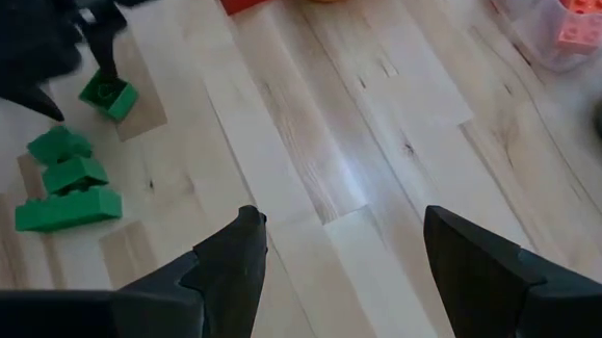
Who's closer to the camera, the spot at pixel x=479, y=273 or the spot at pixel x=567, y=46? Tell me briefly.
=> Going with the spot at pixel x=479, y=273.
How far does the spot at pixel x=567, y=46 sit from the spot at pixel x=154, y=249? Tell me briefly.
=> About 40.9 cm.
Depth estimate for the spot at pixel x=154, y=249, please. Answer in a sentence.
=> It's 28.8 cm away.
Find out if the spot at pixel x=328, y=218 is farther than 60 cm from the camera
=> no
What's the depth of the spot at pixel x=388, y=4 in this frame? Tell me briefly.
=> Close to 34.5 cm.
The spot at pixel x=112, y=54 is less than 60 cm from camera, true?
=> yes
